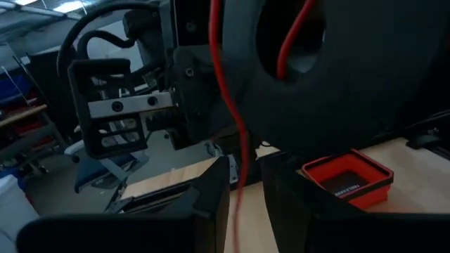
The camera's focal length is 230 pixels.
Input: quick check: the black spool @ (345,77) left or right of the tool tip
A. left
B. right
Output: B. right
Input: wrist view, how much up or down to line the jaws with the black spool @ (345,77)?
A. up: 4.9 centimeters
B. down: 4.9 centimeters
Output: A. up: 4.9 centimeters
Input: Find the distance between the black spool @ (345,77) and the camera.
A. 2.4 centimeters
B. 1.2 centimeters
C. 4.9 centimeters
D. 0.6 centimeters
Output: C. 4.9 centimeters
